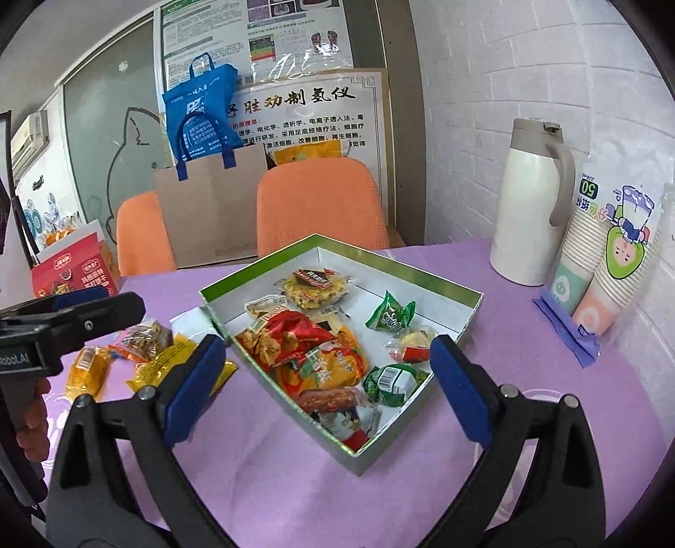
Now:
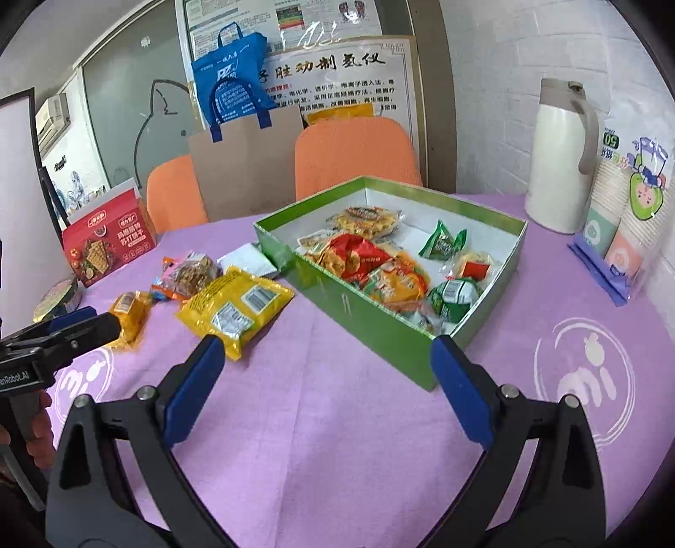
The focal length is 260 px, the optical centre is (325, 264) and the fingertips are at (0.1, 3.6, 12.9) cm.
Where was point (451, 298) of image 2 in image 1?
[386, 388]
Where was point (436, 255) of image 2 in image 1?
[382, 327]
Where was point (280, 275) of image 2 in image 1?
[226, 343]
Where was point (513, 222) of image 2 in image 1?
[468, 293]
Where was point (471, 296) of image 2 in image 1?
[406, 388]
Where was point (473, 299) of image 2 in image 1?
[408, 392]
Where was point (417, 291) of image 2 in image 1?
[355, 374]
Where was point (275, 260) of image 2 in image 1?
[220, 329]
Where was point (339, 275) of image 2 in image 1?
[274, 359]
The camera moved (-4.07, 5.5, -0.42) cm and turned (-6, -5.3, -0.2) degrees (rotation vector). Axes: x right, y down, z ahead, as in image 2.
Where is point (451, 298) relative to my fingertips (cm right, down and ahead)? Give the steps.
Match in image 1: (386, 388)
Lens distortion: too large to triangulate
Depth by eye ≈ 21.0 cm
Right of the camera ≈ 11.2 cm
Down from the camera ≈ 3.0 cm
From the fingertips = (right, down, depth) - fingertips = (11.2, 3.0, 21.0) - (0.1, 3.6, 12.9) = (11.1, -0.6, 8.1) cm
Between the fingers? no
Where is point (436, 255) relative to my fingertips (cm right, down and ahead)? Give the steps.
Match in image 1: (382, 327)
Lens distortion: too large to triangulate
Depth by eye ≈ 29.6 cm
Right of the camera ≈ 13.4 cm
Down from the camera ≈ -1.2 cm
From the fingertips = (right, down, depth) - fingertips = (13.4, -1.2, 29.6) - (0.1, 3.6, 12.9) = (13.3, -4.8, 16.7) cm
Between the fingers? no
